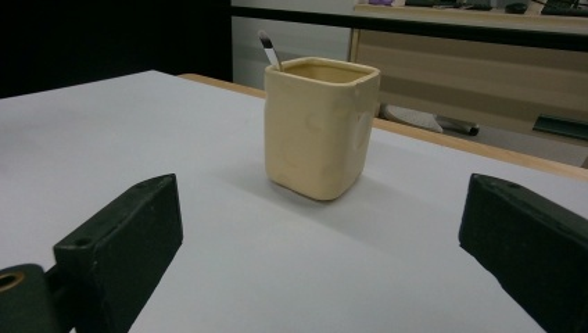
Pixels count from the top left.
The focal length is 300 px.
true length of the cup: 0.134 metres.
breadth of the cup: 0.094 metres.
